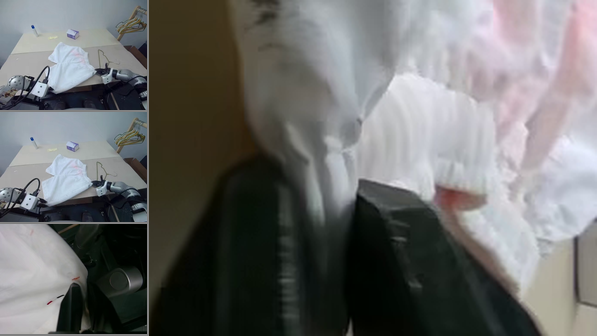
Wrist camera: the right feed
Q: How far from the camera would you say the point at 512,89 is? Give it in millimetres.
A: About 182 mm
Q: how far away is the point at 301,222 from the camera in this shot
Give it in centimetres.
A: About 8.1 cm
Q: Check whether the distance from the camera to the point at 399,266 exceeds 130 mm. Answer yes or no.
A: No
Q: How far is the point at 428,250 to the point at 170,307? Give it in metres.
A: About 0.028 m
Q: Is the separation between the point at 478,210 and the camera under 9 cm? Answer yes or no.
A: No
